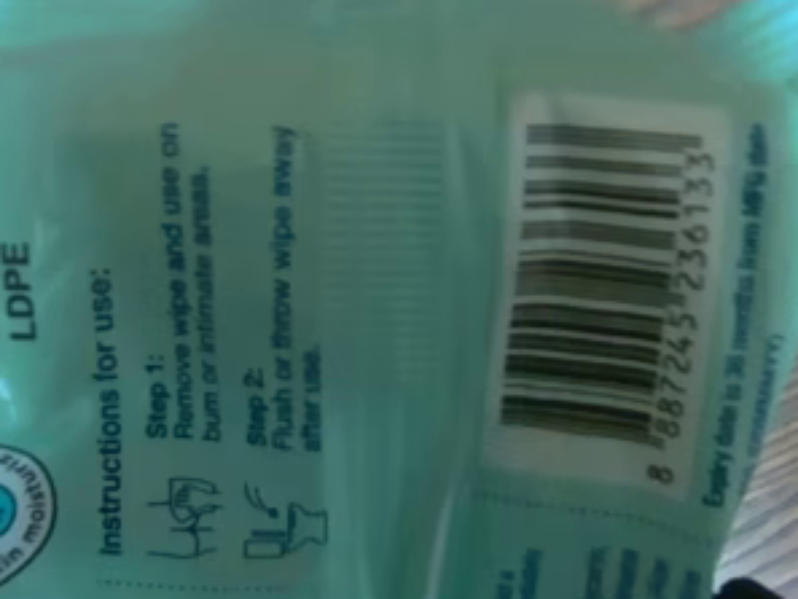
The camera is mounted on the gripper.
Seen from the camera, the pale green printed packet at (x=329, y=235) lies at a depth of 6.1 centimeters.
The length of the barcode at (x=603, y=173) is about 2.3 centimeters.
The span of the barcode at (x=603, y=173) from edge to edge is 1.1 centimeters.
